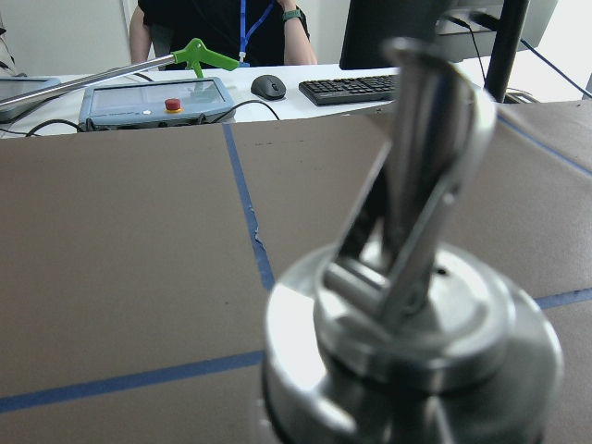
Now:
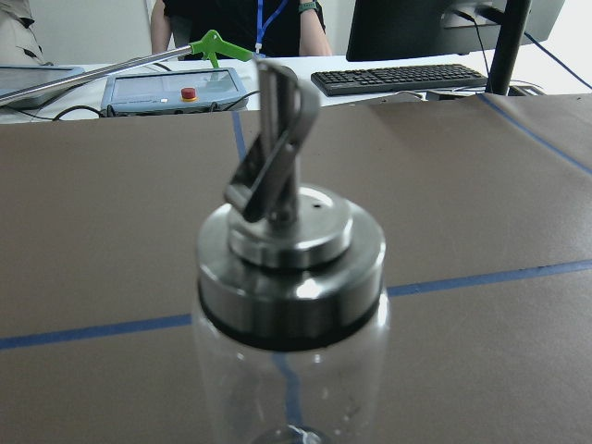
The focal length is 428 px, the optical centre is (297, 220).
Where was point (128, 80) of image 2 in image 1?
[107, 92]
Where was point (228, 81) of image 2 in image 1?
[213, 92]
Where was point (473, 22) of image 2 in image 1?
[468, 29]
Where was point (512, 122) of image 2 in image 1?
[517, 131]
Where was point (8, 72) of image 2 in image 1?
out of view
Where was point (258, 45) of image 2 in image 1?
[242, 54]
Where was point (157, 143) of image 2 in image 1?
[143, 160]
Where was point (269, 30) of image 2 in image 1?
[253, 39]
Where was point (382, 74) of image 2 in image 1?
[371, 82]
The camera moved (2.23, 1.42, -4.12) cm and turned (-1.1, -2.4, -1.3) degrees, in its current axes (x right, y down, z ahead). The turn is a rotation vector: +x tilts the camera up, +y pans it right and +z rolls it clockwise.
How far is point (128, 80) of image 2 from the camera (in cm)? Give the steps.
Match in image 1: (107, 92)
Lens distortion: small
Without the rotation = (107, 92) rotated by (1.1, 2.4, 1.3) degrees = (130, 81)
Parallax in x = 130 - 128 = 2 px, too small to triangulate
Depth ~ 97.5 cm
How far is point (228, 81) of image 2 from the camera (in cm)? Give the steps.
Match in image 1: (213, 92)
Lens distortion: small
Without the rotation = (213, 92) rotated by (1.1, 2.4, 1.3) degrees = (234, 82)
Parallax in x = 234 - 228 = 6 px, too small to triangulate
Depth ~ 98.4 cm
